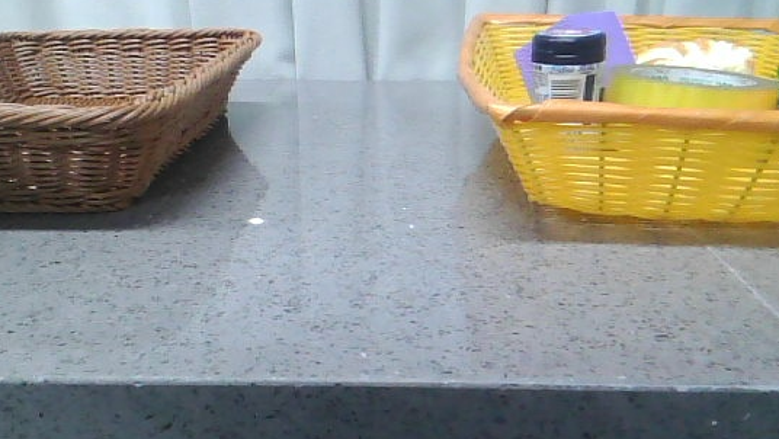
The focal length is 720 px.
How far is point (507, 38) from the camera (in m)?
0.672
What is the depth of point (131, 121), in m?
0.358
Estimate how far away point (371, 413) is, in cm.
25.6
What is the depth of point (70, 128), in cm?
35.2
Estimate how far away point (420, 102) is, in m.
0.854
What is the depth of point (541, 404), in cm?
25.2
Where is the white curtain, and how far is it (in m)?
(314, 7), 0.800 m
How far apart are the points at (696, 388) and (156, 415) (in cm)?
19.2
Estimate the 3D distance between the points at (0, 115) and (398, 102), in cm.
55.7
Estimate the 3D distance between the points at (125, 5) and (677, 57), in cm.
60.8
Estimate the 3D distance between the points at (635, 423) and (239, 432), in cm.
14.3
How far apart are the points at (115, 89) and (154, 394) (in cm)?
48.8
